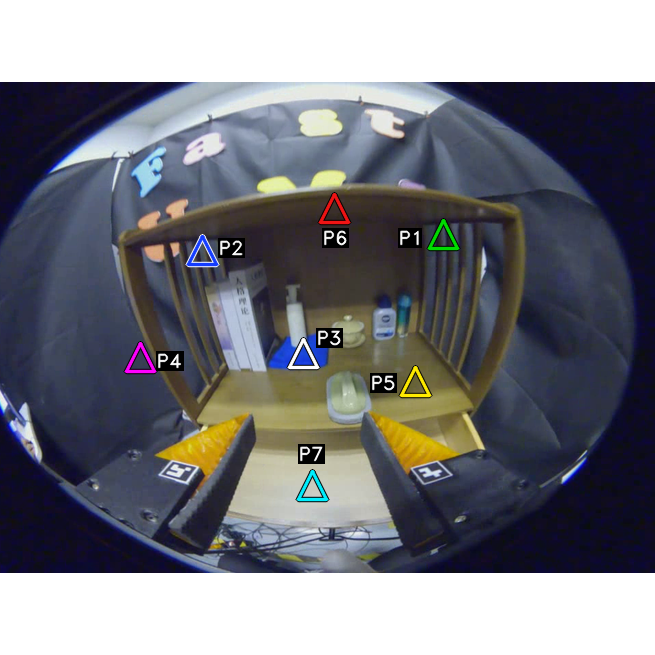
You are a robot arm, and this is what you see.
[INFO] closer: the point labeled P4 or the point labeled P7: point labeled P7
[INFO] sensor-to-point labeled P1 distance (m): 0.419
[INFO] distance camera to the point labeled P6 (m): 0.302
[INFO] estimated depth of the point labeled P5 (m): 0.423
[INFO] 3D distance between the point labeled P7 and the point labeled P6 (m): 0.543
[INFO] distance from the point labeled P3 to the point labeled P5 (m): 0.281
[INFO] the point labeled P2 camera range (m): 0.416
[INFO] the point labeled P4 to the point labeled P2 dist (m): 0.891
